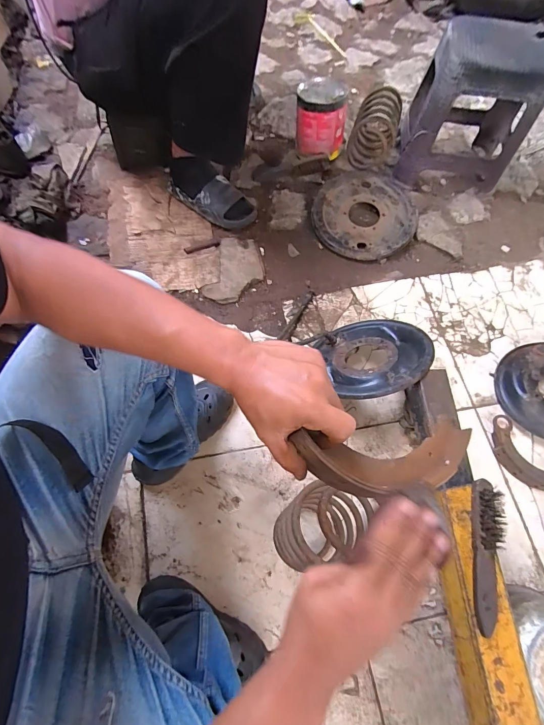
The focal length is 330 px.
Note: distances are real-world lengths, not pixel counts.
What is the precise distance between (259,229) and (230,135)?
0.239 meters

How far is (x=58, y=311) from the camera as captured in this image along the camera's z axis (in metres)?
0.281

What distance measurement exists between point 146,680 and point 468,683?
50.0 cm

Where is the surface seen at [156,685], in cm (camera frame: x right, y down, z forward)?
(-11.1, 31.1, 27.0)

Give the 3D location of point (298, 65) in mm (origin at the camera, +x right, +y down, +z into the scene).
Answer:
(100, -1150, 1541)

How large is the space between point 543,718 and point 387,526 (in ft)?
1.864

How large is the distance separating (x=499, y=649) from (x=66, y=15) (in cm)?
141.0

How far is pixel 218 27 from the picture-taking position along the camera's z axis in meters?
0.653

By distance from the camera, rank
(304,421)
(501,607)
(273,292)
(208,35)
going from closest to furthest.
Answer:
(304,421)
(501,607)
(208,35)
(273,292)

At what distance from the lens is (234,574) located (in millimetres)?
625

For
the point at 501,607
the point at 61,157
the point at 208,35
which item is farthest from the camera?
the point at 61,157

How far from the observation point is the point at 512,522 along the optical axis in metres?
0.691

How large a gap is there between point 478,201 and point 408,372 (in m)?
0.746

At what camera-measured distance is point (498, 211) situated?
110.7cm

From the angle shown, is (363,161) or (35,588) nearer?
(35,588)

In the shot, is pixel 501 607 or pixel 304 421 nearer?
pixel 304 421

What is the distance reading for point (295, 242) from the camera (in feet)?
3.459

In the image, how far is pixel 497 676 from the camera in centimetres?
43.6

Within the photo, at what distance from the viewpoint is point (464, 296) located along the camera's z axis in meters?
0.986

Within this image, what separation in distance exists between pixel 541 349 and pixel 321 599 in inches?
35.61

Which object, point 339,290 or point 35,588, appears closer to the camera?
point 35,588

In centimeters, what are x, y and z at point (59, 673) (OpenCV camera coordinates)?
(-19.8, 29.1, 26.1)

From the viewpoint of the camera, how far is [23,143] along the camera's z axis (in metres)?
1.094
